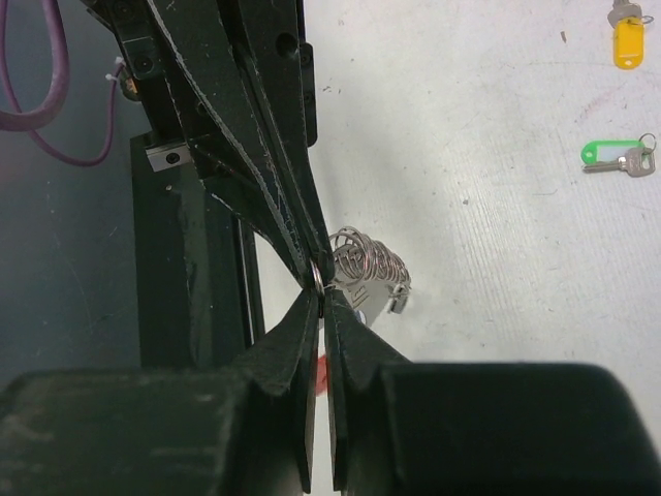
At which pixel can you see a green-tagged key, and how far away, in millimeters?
[611, 157], 350 millimeters

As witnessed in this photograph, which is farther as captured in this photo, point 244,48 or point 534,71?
point 534,71

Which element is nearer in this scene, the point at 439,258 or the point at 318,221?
the point at 318,221

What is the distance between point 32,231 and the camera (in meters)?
0.55

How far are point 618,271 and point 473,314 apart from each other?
122 mm

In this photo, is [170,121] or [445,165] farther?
[445,165]

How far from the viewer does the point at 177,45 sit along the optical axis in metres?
0.12

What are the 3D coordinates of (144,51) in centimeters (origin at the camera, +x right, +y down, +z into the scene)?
(-6.7, -7.1, 14.6)

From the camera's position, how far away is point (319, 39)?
46.9 cm

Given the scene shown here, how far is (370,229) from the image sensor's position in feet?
1.34

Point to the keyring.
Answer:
[318,273]

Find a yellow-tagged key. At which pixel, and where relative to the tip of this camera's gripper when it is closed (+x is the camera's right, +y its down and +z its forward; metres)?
(626,40), offset (0.274, -0.206, 0.217)

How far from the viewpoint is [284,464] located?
0.198 ft

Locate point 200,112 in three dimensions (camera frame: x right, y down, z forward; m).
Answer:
(-0.050, -0.052, 0.158)

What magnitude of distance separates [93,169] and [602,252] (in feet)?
1.95

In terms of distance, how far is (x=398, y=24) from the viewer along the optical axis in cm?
44.1

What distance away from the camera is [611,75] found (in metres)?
0.36

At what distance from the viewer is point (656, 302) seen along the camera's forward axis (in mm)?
323

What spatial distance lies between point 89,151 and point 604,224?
0.61 meters

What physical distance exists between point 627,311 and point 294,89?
0.34 meters
